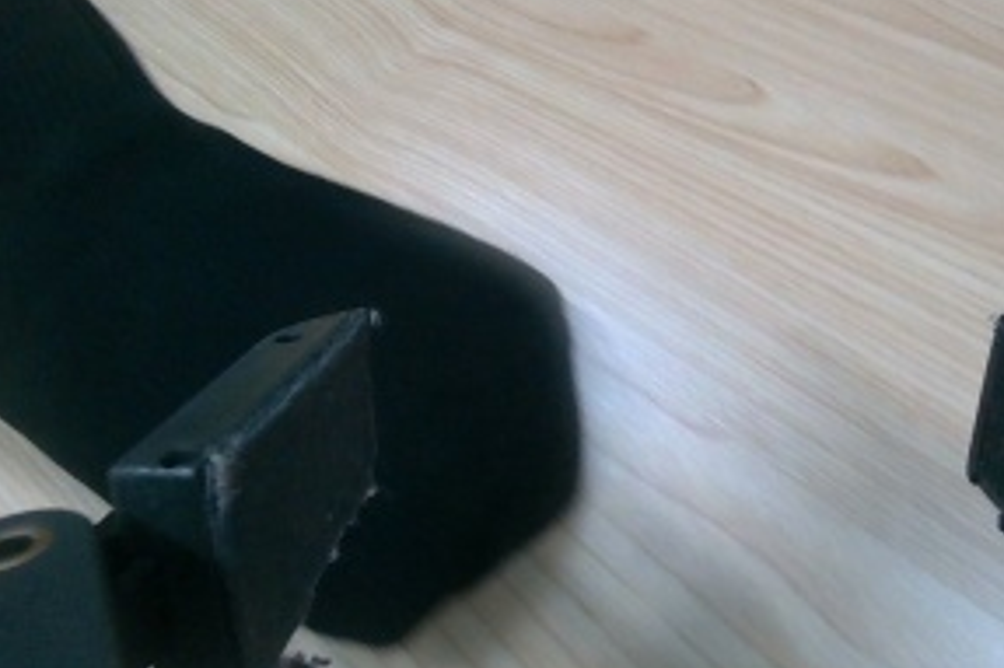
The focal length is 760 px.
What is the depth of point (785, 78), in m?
0.217
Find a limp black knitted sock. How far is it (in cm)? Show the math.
Pixel: (89, 246)
Edges: (66, 467), (261, 159)
Apparent size = sqrt((261 - 66)**2 + (467 - 159)**2) = 365 px
True size ~ 8.5 cm
Distance from the camera = focal length * true size / apparent size = 760 * 8.5 / 365 = 17.7 cm
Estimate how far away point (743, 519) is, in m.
0.147
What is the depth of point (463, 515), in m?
0.143
